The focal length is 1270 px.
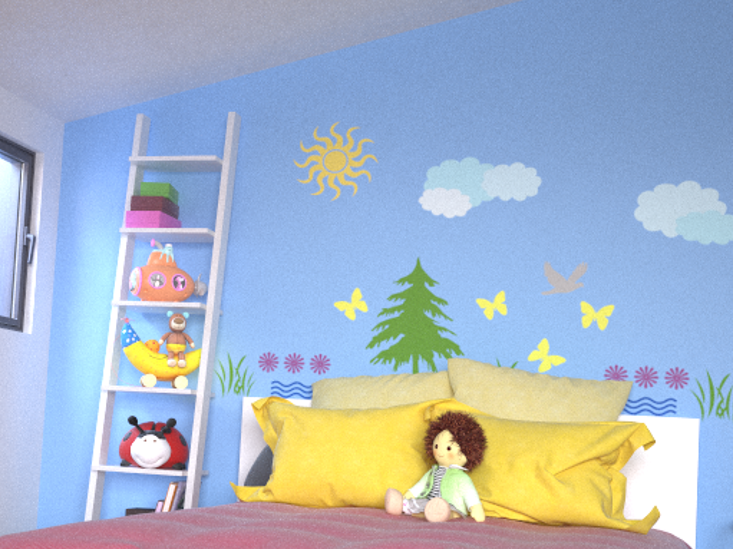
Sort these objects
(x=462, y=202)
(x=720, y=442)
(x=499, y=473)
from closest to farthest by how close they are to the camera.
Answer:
(x=499, y=473)
(x=720, y=442)
(x=462, y=202)

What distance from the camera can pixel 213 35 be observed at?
4338 mm

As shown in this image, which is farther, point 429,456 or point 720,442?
point 720,442

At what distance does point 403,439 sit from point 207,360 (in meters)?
0.92

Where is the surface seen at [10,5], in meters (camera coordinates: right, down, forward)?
(-1.07, -0.81, 3.79)

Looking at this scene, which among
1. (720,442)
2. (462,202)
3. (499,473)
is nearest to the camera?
(499,473)

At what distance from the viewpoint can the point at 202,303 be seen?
4.69m

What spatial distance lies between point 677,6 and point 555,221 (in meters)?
0.83

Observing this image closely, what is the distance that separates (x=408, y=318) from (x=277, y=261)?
20.9 inches

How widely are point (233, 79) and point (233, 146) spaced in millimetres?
294

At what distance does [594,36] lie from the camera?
4.53m

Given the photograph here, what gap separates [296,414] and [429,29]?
1.55 m

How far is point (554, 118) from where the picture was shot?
4513mm

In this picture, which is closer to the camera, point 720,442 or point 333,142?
point 720,442

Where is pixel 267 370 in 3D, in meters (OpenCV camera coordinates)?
(-0.36, 0.35, 4.60)

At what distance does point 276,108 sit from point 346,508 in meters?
1.69

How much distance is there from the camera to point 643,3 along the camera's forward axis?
4.50 m

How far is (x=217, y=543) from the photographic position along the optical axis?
8.41 feet

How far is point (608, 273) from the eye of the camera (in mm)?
4402

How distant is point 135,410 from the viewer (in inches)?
185

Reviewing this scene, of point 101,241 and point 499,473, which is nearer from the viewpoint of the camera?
point 499,473

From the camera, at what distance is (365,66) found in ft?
15.4

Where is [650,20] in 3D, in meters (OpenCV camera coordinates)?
(0.96, -0.86, 4.49)
